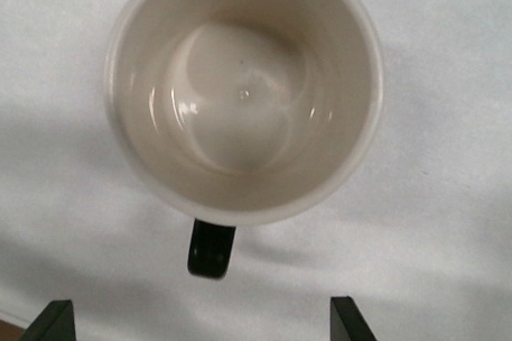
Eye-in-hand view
### whats the distance gripper tips -> the white mug at (243, 65)
[A] 6.9 cm [B] 12.2 cm
B

